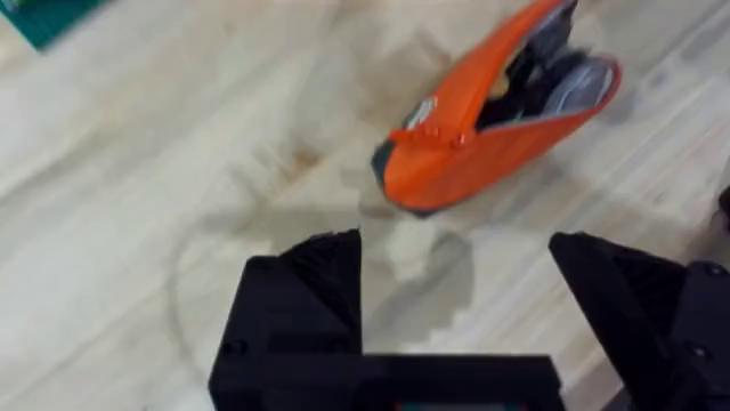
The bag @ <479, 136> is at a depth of 31 cm.
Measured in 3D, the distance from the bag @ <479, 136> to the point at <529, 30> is 10 cm.
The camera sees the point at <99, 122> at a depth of 36 cm.
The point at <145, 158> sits 36 cm from the camera.
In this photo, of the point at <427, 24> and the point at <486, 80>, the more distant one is the point at <427, 24>.
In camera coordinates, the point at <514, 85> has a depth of 38 cm.
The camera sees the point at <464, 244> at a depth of 40 cm.
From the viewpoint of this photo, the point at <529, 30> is 32 cm away.
